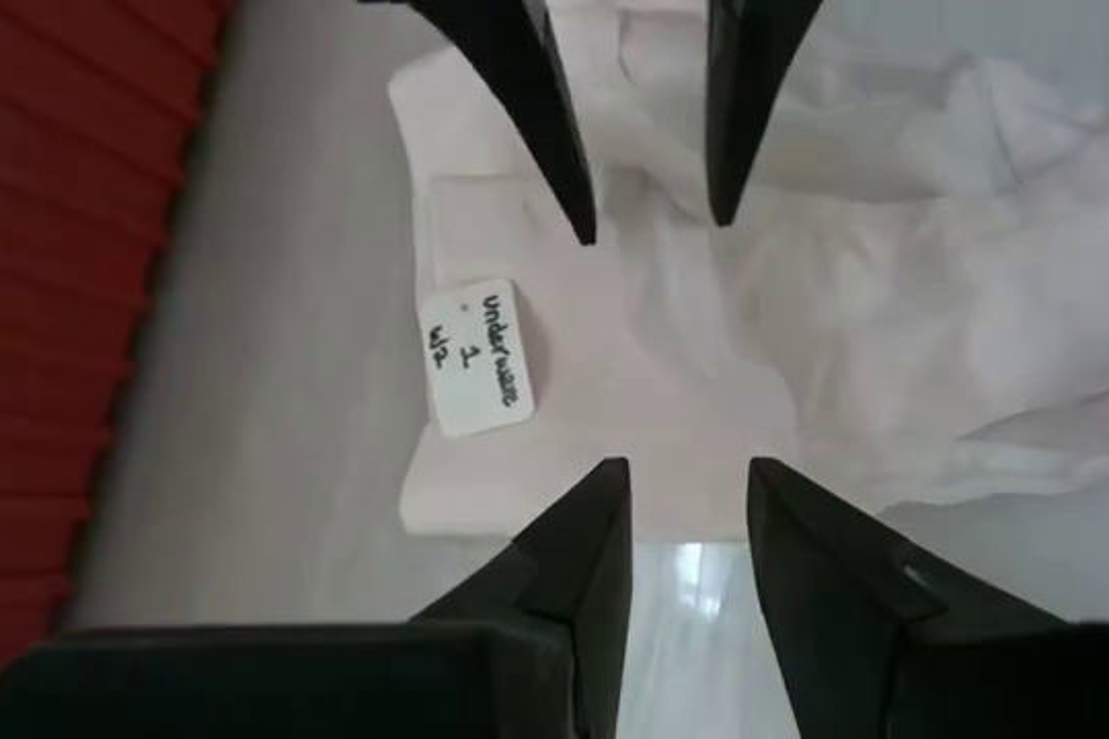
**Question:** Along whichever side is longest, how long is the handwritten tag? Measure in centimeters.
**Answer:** 4.8 centimetres

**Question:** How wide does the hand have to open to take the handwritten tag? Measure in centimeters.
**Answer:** 3.3 centimetres

